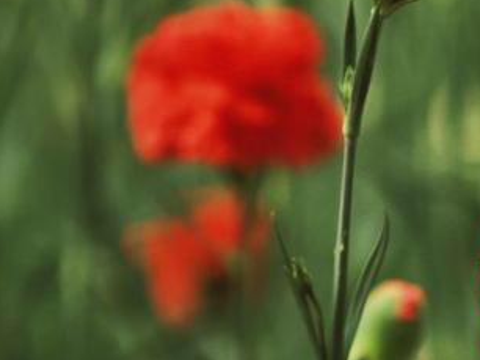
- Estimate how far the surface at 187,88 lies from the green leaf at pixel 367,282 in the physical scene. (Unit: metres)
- Around 0.194 meters, point to point.
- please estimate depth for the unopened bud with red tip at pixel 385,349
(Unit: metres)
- Looks like 0.541 meters.
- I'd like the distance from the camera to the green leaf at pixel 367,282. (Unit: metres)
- Its depth is about 0.467 meters.
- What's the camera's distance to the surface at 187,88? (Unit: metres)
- Roughly 0.643 meters from the viewpoint.
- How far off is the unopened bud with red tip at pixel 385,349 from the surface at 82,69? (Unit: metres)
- I'd say 0.233 meters.
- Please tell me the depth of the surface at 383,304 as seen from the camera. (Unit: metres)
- Somewhere near 0.551 meters.
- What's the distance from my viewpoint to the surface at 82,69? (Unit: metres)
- 0.729 meters from the camera.
